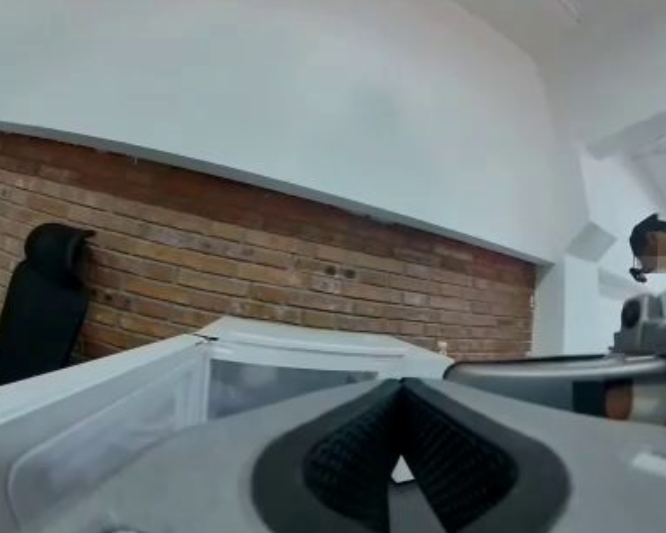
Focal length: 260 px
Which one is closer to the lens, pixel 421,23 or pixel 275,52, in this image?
Pixel 275,52

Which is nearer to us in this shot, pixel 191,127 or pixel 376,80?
Pixel 191,127

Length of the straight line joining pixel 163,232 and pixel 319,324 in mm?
606mm

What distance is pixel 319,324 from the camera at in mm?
913mm

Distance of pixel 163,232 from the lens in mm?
840mm

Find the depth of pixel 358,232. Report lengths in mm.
981mm

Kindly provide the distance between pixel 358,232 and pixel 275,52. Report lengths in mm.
764mm

